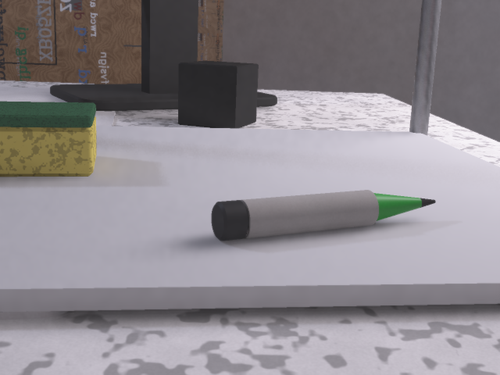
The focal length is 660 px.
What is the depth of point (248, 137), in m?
0.463
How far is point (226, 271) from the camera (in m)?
0.210
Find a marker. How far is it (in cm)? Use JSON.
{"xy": [306, 213], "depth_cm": 24.5}
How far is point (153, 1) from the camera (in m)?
0.676
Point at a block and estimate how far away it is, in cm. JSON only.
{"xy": [217, 94], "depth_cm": 55.4}
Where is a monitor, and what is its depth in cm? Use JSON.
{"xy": [158, 62], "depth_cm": 69.3}
